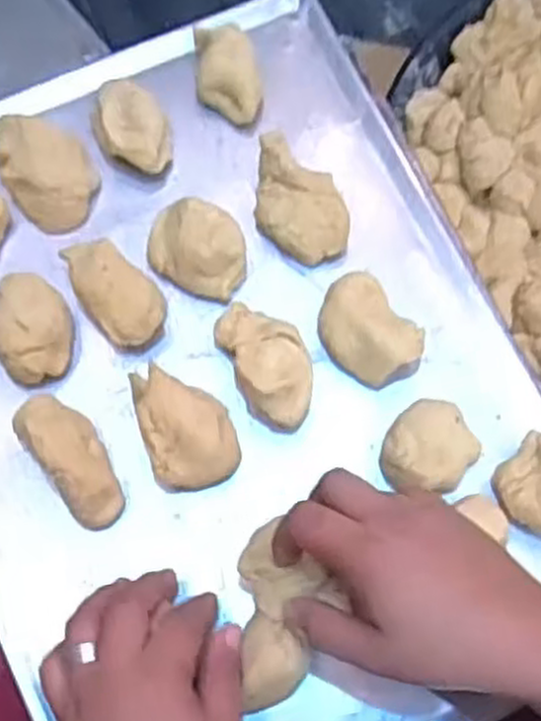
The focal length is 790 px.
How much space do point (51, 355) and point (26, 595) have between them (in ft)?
0.437

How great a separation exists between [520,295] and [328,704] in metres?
0.494

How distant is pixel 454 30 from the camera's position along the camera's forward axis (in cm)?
90.6

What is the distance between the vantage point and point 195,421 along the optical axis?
42.5cm

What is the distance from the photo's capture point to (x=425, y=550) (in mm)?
337

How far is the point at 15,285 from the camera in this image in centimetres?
46.0

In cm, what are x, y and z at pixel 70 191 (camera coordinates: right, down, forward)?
(-11.4, -9.1, 49.3)

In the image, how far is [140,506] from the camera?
0.439m

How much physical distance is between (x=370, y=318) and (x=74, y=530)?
202mm

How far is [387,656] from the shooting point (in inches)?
12.91

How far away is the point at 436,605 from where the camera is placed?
0.318 meters

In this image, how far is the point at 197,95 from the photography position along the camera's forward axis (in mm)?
525

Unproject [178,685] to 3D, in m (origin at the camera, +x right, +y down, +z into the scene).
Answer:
(-0.042, 0.145, 0.332)

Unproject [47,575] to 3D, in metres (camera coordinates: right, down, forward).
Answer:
(-0.121, 0.118, 0.419)

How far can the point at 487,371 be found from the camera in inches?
18.04
